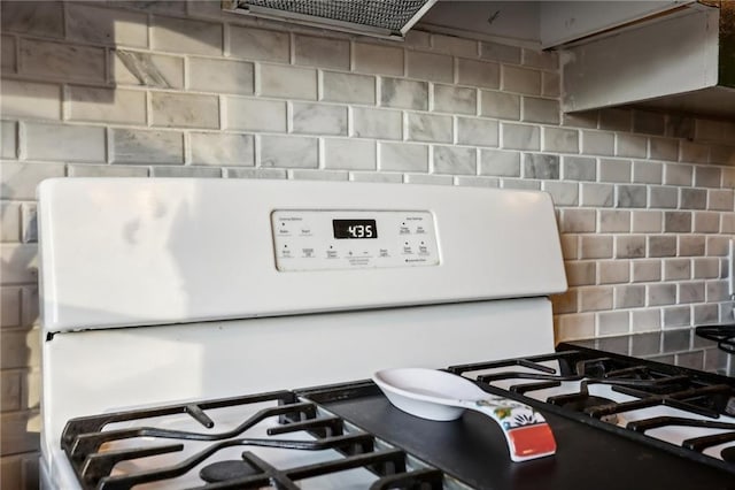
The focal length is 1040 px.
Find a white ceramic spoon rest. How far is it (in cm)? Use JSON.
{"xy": [462, 398], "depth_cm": 138.1}
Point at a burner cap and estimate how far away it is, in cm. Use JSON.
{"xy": [227, 471], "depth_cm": 122.0}
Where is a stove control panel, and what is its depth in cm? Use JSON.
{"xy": [353, 239], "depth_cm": 157.1}
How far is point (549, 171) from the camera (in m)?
2.02
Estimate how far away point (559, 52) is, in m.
2.02
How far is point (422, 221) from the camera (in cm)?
164.1
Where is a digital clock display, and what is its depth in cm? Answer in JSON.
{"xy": [355, 228], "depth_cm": 157.8}
